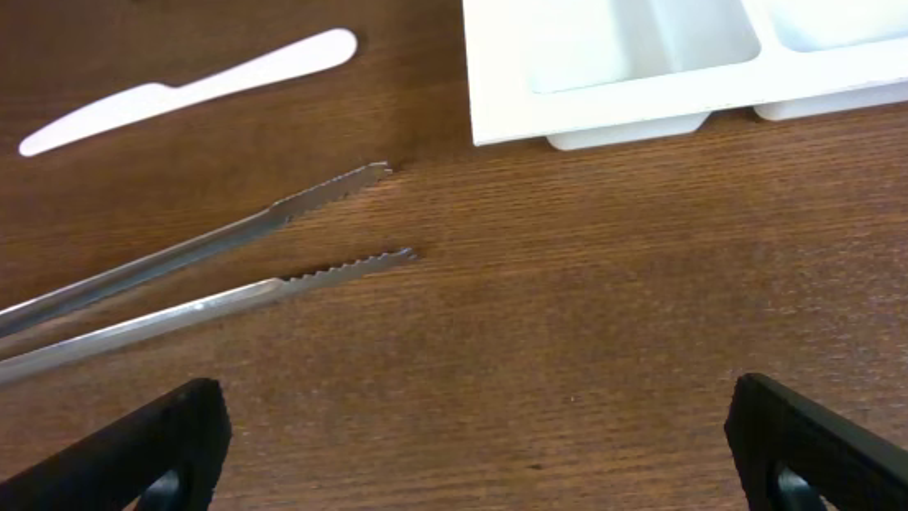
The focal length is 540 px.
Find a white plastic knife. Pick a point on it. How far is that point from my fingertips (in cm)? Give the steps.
Where the fingertips would meet: pixel (476, 405), depth ≈ 9.5 cm
White plastic knife: pixel (317, 53), depth ≈ 25.6 cm
Ahead = object depth − fingertip depth = 25.6 − 9.5 = 16.1 cm
Right of the fingertips ≈ -7.8 cm
Down from the fingertips ≈ -11.2 cm
Straight-line distance = √(ahead² + right² + down²) = √(16.1² + (-7.8)² + (-11.2)²) = 21.1 cm
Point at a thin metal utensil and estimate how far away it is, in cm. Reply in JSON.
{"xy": [270, 290], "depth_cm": 20.3}
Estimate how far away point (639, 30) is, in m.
0.23
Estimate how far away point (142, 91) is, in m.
0.27
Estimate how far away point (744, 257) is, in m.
0.18
